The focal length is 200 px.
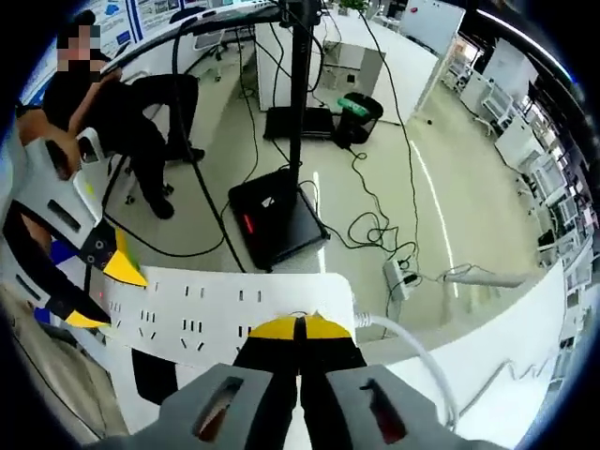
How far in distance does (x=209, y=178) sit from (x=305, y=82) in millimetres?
904

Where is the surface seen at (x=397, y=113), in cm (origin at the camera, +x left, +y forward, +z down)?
(-79.3, 126.9, -92.7)

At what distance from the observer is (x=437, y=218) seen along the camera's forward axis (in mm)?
1038

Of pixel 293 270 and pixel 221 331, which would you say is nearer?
pixel 221 331

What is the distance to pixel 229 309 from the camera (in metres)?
0.12

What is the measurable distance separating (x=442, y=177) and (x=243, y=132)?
1.52 m

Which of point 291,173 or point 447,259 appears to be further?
point 447,259

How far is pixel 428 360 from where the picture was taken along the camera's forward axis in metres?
0.11

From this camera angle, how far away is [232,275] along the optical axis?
12.7cm

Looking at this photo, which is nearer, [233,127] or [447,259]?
[447,259]

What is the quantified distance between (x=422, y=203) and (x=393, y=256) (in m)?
0.44

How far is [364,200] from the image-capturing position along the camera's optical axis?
3.448ft

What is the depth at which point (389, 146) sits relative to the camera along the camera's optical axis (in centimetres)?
125.4

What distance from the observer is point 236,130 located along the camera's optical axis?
4.101 ft

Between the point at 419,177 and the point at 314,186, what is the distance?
76.3 cm

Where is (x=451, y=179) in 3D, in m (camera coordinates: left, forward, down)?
(-1.211, 1.198, -0.385)

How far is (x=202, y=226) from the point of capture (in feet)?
3.17

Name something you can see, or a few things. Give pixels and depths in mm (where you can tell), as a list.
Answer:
- seated person (131, 112)
- white cable (425, 352)
- strip (216, 314): 114 mm
